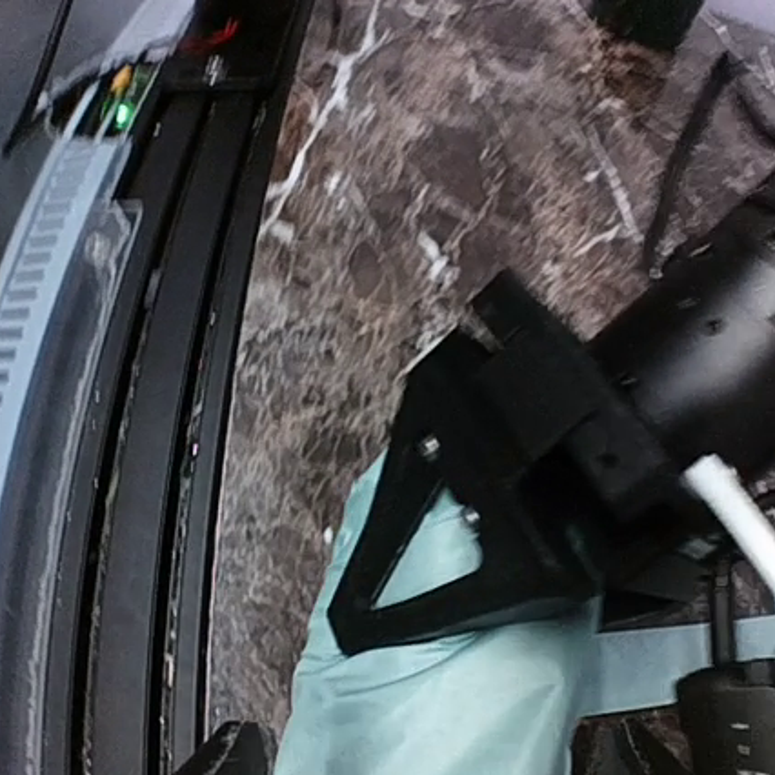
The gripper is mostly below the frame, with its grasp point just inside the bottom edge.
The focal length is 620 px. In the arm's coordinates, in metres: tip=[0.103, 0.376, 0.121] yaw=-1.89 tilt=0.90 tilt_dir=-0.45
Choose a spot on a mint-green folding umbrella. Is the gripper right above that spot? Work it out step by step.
Mint-green folding umbrella: at (430, 728)
Spot straight below the gripper: (403, 743)
Offset right in the picture ~ 0.006 m
Offset up in the picture ~ 0.003 m
Picture right, in the arm's axes = (cos(yaw), sin(yaw)) = (cos(-1.89), sin(-1.89)) = (-0.314, -0.949)
Picture up, in the arm's axes = (-sin(yaw), cos(yaw)) = (0.949, -0.314)
Move = offset right * picture right + offset up * picture up = 0.006 * (-0.314, -0.949) + 0.003 * (0.949, -0.314) = (0.001, -0.007) m
Target = tip + move = (0.103, 0.376) + (0.001, -0.007) = (0.104, 0.369) m
Length of the move = sqrt(0.001**2 + (-0.007)**2) = 0.007 m
Lined up (within 0.02 m)? 0.007 < 0.02, so yes
